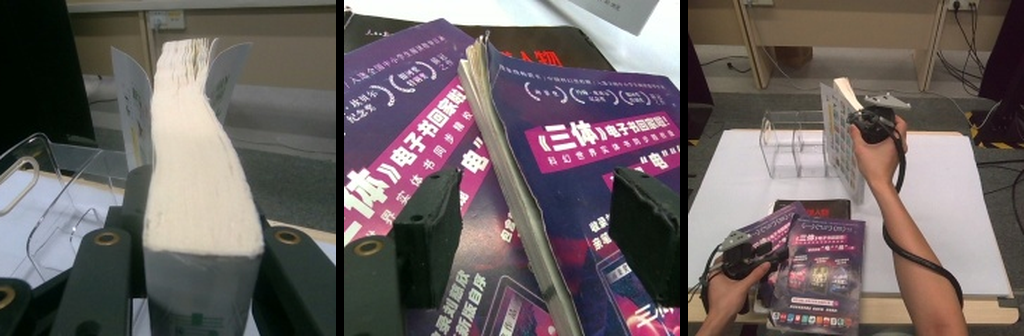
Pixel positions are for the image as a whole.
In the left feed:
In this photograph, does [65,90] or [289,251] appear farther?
[65,90]

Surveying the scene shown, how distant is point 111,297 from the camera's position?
0.054 metres

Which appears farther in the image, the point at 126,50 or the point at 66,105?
the point at 126,50

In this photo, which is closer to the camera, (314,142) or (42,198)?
(42,198)

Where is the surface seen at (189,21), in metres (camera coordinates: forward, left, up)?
(1.423, -0.099, 0.682)

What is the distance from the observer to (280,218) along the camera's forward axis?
4.154 feet

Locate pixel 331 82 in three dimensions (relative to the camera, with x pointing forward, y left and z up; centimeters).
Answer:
(138.1, -71.9, 38.1)

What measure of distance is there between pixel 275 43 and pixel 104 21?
34.04 inches

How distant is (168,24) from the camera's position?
1.464 metres

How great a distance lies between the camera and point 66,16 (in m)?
1.197

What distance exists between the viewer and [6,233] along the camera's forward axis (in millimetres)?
331

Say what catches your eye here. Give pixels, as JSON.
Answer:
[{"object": "clear acrylic rack", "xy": [24, 195]}]

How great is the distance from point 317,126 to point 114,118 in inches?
49.38

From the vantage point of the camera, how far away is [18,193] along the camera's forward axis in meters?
0.343

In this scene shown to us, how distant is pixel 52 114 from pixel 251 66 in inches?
38.62

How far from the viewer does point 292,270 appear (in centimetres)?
6.4

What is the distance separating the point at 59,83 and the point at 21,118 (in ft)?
0.916

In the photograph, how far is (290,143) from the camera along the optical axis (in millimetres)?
1671
